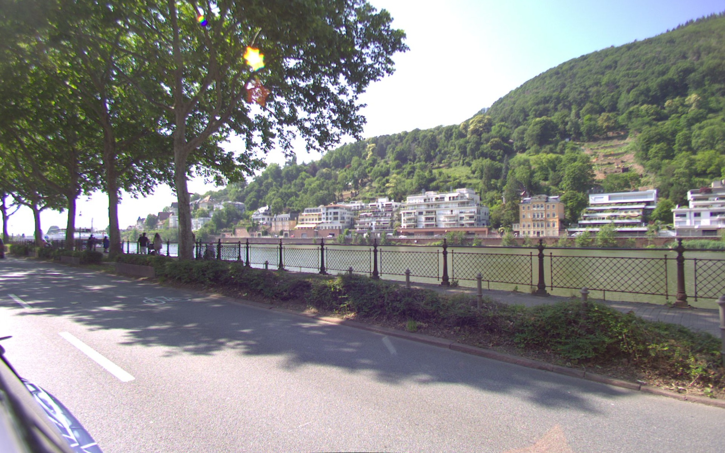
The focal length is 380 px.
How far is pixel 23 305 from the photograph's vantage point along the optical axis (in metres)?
8.16

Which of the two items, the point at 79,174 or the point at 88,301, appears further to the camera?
the point at 79,174

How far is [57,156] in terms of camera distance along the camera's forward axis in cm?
3223

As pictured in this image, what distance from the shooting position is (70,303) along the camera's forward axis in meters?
8.50

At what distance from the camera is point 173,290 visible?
1098 centimetres

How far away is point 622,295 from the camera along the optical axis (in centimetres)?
816

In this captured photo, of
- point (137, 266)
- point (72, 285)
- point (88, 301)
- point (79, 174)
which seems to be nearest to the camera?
point (88, 301)

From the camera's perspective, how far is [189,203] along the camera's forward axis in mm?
17030

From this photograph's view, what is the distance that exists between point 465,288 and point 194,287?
25.5 feet

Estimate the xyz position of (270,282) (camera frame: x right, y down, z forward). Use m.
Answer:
(-2.04, 1.32, 8.95)

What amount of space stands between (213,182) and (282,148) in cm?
1072

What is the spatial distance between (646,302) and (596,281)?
0.92m

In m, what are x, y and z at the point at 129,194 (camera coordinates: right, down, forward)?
(-23.56, -3.06, 39.00)

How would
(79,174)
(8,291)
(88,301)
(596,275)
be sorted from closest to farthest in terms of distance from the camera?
(596,275) < (88,301) < (8,291) < (79,174)

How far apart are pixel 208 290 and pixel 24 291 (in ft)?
16.7

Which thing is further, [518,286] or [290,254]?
[290,254]

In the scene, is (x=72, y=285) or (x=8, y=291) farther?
(x=72, y=285)

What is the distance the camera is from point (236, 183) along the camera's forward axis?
95.6ft

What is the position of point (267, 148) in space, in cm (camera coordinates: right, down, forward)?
(-546, -456, 2290)

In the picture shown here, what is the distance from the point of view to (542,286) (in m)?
8.69

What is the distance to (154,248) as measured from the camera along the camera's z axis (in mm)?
24481

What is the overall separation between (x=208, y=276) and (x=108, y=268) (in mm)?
11704

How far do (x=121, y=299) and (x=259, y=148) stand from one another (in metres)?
14.6
